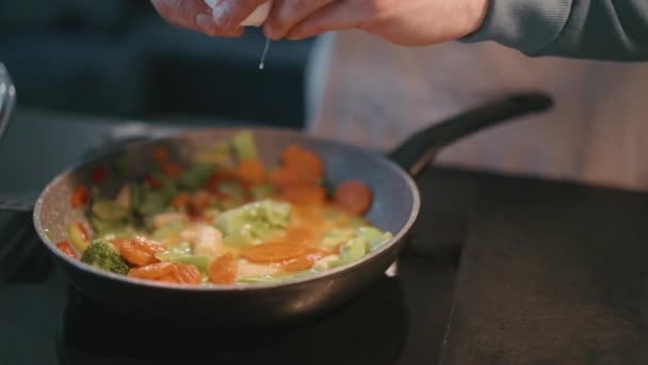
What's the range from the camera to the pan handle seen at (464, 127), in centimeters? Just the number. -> 84.1
